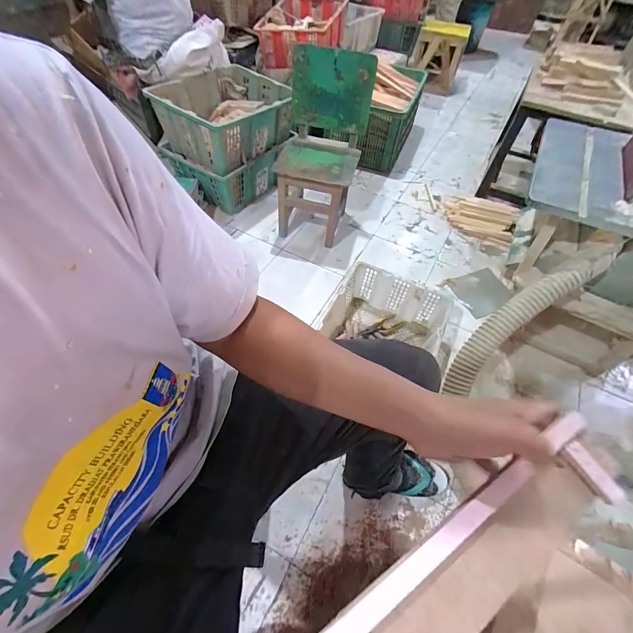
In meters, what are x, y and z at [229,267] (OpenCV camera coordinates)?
(-0.089, -0.051, 0.339)

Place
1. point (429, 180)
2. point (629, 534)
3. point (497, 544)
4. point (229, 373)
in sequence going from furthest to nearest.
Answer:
point (429, 180), point (629, 534), point (229, 373), point (497, 544)

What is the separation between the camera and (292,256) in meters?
1.389

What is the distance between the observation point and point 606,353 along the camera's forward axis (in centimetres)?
109.1

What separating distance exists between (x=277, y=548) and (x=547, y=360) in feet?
3.460

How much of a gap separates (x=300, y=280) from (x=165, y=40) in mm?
1095

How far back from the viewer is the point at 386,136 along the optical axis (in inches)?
67.41

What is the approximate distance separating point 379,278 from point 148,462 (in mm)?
974

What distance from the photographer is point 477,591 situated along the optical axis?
252 millimetres

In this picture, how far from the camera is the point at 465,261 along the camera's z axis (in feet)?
4.574

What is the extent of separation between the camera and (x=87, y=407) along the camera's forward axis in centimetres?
23.0

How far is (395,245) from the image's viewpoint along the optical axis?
146.8cm

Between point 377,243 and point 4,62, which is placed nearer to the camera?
point 4,62

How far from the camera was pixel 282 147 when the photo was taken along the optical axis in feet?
4.552

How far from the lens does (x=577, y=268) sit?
0.830 m

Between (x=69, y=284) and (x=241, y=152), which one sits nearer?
(x=69, y=284)

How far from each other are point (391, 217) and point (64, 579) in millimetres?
1567

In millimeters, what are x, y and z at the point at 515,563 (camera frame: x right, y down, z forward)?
(158, 196, 261)

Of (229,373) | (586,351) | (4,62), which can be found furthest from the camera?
(586,351)

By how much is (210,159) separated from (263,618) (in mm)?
1451

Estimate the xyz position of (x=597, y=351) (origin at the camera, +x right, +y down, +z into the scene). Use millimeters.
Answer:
(972, 119, 1137)

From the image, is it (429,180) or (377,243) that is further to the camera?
(429,180)

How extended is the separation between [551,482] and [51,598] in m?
0.414
